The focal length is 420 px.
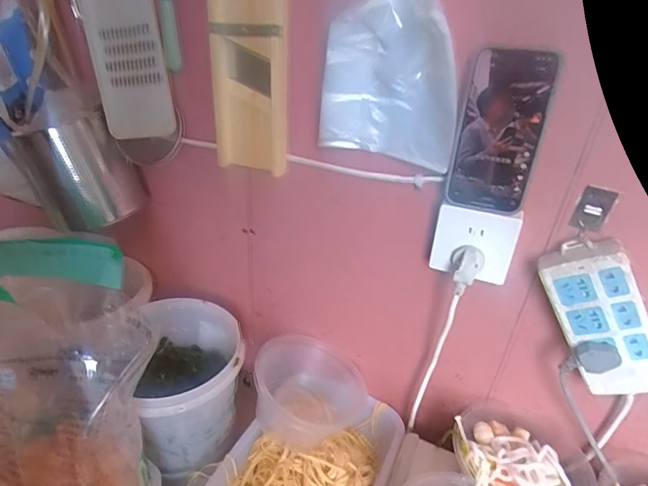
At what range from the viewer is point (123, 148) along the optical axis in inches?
25.48

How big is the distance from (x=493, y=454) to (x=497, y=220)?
0.307 meters

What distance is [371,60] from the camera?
1.468ft

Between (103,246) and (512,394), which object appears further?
(512,394)

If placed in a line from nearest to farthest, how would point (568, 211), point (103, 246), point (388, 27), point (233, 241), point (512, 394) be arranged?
point (388, 27), point (568, 211), point (103, 246), point (512, 394), point (233, 241)

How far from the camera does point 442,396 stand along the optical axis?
64.1cm

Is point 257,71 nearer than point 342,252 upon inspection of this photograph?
Yes

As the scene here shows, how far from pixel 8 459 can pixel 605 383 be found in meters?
0.667

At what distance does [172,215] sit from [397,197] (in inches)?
15.38

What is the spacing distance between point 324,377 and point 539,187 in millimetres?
440

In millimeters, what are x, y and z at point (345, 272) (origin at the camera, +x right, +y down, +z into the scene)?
(33, 46, 662)

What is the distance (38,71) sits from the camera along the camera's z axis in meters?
0.712

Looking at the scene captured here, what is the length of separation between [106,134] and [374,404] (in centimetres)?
60.1

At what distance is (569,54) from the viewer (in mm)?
381

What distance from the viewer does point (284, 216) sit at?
63.1 centimetres

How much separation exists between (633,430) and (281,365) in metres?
0.486

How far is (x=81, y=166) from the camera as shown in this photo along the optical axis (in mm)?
640

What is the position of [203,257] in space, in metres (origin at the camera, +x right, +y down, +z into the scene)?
(-0.211, 0.026, 0.724)

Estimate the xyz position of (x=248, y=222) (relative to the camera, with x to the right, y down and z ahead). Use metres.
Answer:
(-0.119, -0.031, 0.651)

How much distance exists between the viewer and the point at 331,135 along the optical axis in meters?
0.496

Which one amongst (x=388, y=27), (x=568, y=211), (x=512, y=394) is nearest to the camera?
(x=388, y=27)

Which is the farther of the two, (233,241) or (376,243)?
(233,241)

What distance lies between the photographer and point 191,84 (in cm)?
67.3
